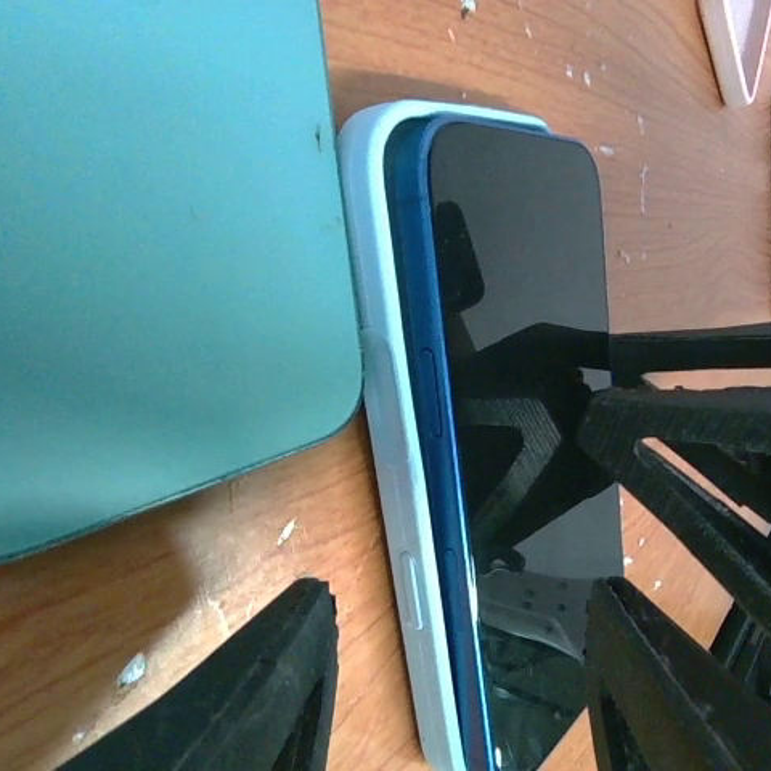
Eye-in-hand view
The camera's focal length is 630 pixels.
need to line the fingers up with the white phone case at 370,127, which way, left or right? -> left
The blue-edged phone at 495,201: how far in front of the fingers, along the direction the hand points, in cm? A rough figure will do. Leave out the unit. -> 6
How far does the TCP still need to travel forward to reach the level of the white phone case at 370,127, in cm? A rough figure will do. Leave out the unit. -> 5
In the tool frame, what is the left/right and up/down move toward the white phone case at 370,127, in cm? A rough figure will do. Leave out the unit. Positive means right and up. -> [-2, 7]
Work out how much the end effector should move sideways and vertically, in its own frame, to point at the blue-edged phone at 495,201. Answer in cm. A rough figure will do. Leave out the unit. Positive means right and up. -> [1, 5]
